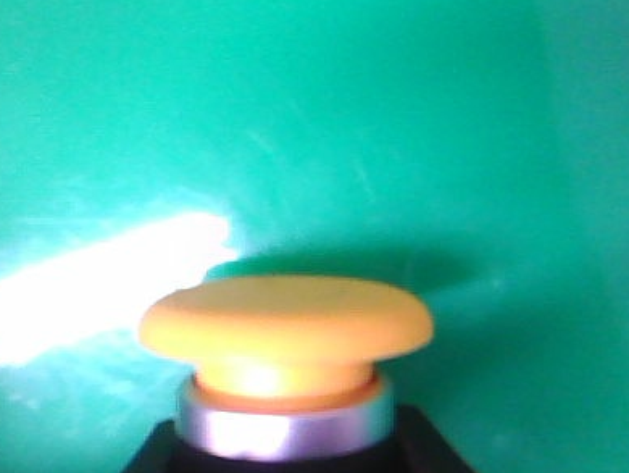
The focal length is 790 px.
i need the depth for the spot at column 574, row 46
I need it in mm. Approx. 132 millimetres.
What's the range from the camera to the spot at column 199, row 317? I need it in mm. Approx. 98 millimetres.
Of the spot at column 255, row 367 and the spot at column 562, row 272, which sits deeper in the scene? The spot at column 562, row 272.
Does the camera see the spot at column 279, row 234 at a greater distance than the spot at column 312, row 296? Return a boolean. True
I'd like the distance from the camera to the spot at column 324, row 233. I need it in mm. Approx. 132 millimetres.
